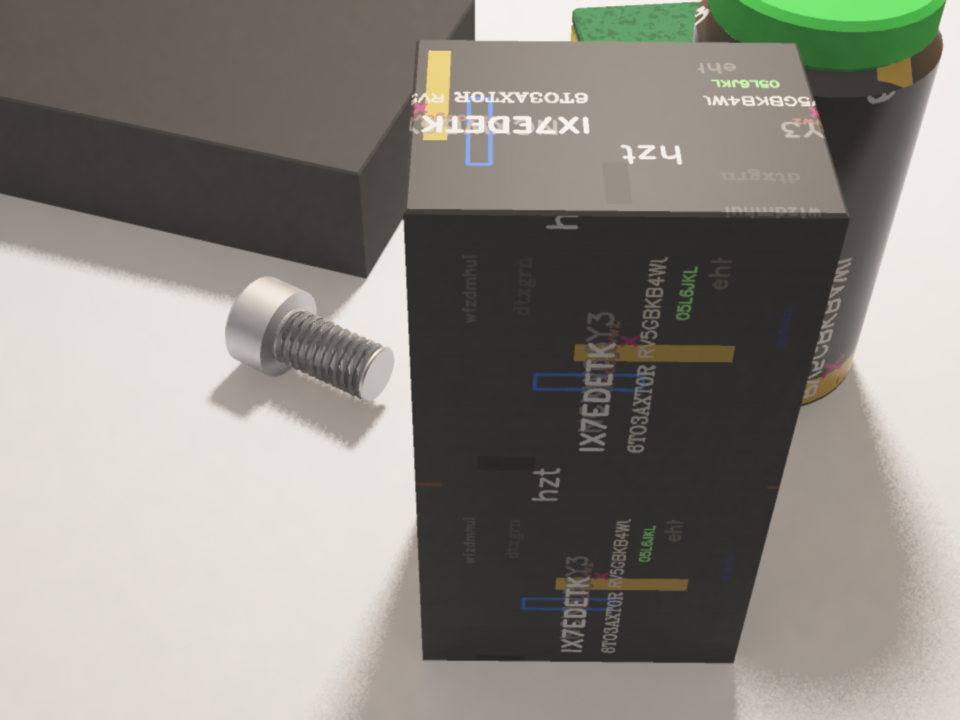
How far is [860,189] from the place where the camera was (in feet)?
1.225

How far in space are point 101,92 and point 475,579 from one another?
253 millimetres

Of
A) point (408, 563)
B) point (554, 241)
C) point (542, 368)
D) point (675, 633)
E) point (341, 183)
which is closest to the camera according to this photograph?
point (554, 241)

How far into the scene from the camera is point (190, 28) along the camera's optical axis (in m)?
0.520

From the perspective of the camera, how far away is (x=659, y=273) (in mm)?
270

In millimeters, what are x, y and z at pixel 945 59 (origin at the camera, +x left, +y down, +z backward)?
(-211, -136, -598)

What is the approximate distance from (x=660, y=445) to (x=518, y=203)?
7.7 cm

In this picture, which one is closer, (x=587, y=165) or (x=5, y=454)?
(x=587, y=165)

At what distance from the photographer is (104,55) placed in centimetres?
50.6

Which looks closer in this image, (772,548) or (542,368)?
(542,368)

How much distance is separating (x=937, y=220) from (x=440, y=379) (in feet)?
0.976

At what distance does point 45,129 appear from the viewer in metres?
0.490

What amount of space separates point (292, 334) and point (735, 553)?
6.75 inches

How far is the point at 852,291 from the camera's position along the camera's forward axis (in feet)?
1.331

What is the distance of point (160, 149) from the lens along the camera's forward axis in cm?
47.7

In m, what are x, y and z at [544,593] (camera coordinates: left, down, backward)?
(-0.017, 0.062, -0.350)

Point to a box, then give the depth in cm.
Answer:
(607, 337), 28.3 cm

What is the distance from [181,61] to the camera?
1.652ft
